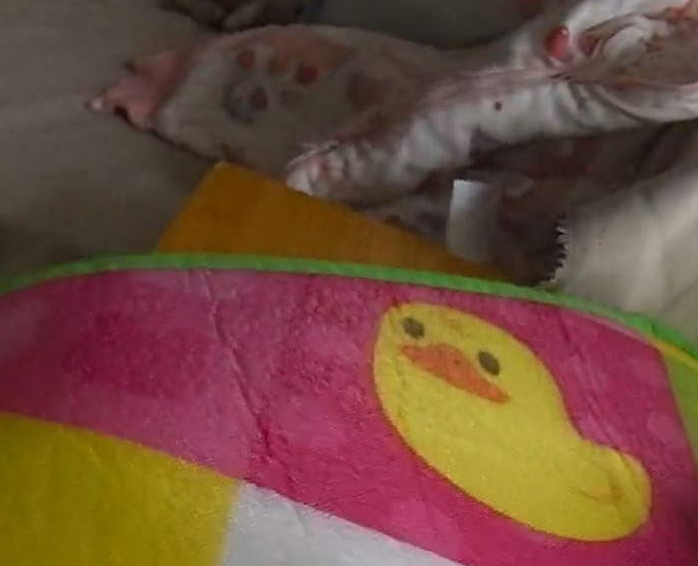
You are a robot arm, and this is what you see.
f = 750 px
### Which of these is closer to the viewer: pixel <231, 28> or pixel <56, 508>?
pixel <56, 508>

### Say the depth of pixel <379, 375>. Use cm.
25.5 cm

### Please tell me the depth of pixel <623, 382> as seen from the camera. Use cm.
33.2 cm

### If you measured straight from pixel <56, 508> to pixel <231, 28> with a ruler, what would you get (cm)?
68.0 cm

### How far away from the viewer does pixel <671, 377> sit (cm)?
35.5 cm

